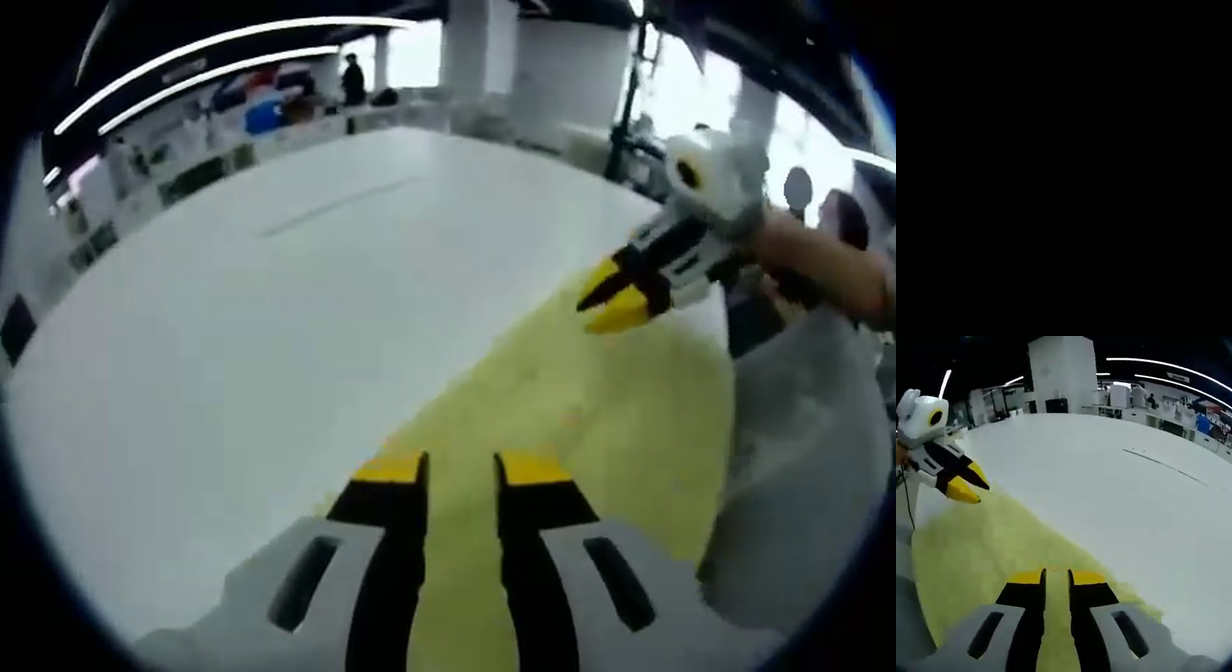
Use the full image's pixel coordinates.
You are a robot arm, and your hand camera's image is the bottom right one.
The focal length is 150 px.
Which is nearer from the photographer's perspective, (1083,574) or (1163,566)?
(1083,574)

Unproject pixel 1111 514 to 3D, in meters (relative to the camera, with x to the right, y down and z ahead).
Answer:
(0.070, 0.016, 0.208)

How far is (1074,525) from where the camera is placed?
199mm

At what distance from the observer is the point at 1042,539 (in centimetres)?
18.2

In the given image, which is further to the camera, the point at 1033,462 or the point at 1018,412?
the point at 1018,412

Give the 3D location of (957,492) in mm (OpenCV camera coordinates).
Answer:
(-131, -14, 148)

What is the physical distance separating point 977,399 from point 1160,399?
23.377 ft

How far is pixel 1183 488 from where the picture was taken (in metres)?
0.24

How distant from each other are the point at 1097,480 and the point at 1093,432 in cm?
38.8

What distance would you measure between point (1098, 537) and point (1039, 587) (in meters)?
0.12

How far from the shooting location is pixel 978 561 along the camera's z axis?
15.6 centimetres

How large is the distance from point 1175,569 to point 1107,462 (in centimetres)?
27.7

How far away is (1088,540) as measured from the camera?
179mm

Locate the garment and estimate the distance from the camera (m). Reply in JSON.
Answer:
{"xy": [991, 545], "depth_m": 0.175}

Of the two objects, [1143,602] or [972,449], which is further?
[972,449]

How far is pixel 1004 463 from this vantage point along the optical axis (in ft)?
1.24

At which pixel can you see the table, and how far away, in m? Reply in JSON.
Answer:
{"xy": [1136, 517], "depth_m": 0.200}

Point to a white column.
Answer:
(1060, 375)

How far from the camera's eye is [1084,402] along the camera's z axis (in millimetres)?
2429

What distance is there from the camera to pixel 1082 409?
8.079 feet
